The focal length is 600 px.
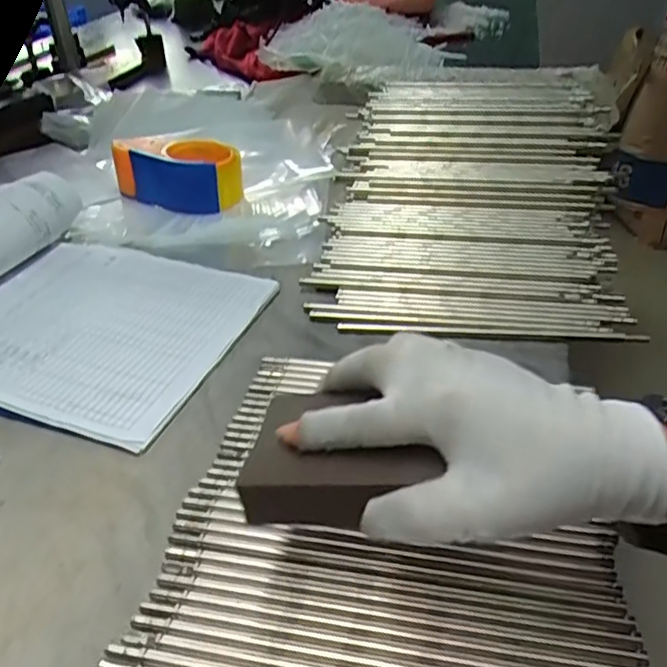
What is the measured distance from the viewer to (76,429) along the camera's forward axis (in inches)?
16.37

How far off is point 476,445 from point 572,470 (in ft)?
0.120

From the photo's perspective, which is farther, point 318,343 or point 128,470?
point 318,343

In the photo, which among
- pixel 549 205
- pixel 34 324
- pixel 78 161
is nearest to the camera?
pixel 34 324

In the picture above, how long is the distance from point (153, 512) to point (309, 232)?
1.198 feet

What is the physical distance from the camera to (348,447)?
259 mm

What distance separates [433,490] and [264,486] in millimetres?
72

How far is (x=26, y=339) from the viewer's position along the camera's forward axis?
1.630ft

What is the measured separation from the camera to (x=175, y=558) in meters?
0.330

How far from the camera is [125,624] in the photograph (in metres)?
0.301

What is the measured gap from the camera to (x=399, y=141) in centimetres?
67.1

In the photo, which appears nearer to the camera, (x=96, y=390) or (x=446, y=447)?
(x=446, y=447)

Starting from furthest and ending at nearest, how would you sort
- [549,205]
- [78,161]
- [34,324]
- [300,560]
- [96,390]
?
[78,161] → [549,205] → [34,324] → [96,390] → [300,560]

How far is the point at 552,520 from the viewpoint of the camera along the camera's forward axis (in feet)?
0.747

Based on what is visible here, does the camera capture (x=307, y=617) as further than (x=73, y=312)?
No

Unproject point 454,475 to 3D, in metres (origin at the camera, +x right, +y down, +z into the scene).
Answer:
(0.046, 0.054, 0.231)

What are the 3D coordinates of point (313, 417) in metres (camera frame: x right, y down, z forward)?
(-0.009, 0.037, 0.271)

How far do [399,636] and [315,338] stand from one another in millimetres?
248

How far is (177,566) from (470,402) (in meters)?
0.190

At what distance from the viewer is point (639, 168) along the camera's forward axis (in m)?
2.366

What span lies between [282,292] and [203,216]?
0.178m

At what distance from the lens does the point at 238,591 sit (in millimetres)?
311

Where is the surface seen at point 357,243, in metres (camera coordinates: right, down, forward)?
(0.022, -0.085, 0.574)
